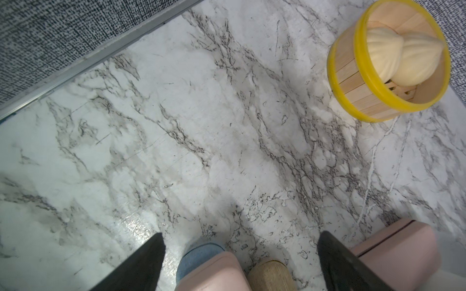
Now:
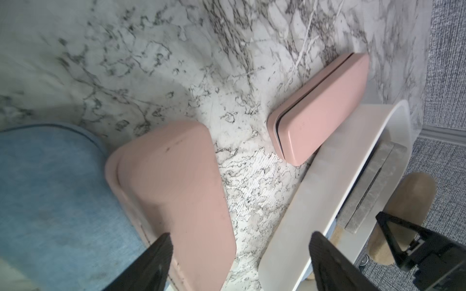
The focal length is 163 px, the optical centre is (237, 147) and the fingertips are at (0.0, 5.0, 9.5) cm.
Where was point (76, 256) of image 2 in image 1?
out of view
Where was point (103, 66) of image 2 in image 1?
[246, 216]
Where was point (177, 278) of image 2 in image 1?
out of view
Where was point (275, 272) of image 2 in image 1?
out of view
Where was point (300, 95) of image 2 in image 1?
[366, 247]
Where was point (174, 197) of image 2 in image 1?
out of view
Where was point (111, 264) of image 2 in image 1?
out of view
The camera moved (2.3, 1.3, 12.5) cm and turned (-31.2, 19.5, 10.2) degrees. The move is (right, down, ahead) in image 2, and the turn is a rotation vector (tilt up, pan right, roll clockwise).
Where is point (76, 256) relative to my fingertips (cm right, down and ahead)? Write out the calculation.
Match in image 1: out of view, so can't triangulate
Depth by eye ≈ 9.8 cm
Right of the camera ≈ -9.7 cm
Down from the camera ≈ 6.1 cm
Offset = (right, down, depth) - fingertips = (-9.7, 6.1, 9.8) - (0.0, 5.0, 9.5) = (-9.7, 1.1, 0.3) cm
Would closing now pinch that exact spot? no
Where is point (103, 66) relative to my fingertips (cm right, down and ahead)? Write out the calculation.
Match in image 1: (246, 216)
Lens distortion: small
Corrected for the turn = (246, 216) rotated by (31.2, -19.5, -10.2) degrees = (193, 126)
Shift in x = 193 - 103 = 90 px
Pixels from centre = 193 - 237 = -44 px
Depth = (focal length × move right - pixels from centre × move ahead) / shift = (163 × 2.3 - (-44) × 12.5) / 90 = (374.9 - (-550)) / 90 = 924.9 / 90 = 10.3 cm
Right of the camera ≈ -8.5 cm
Down from the camera ≈ -4.9 cm
Offset = (right, down, depth) - fingertips = (-8.5, -4.9, 10.3) - (0.0, 5.0, 9.5) = (-8.5, -9.9, 0.8) cm
Would closing now pinch that exact spot? no
